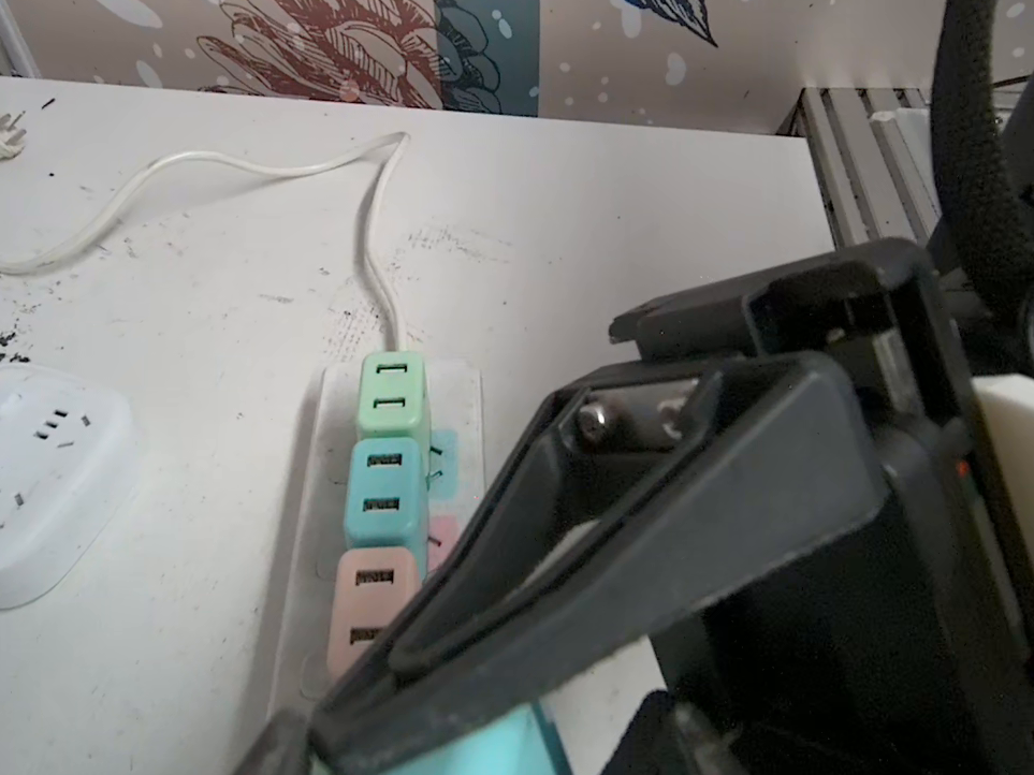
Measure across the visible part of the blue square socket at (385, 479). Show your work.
Real size ≈ 3.9 cm
Edges: (384, 547), (387, 437)
Size in the image = √((387 − 384)² + (547 − 437)²) = 110 px
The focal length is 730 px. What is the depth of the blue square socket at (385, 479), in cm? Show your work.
Depth = focal length × real size / size in the image = 730 × 3.9 / 110 = 25.9 cm
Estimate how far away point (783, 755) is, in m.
0.127
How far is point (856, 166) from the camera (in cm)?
51.9
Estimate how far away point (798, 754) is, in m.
0.126
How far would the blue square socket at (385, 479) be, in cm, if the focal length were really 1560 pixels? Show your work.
Depth = focal length × real size / size in the image = 1560 × 3.9 / 110 = 55.3 cm
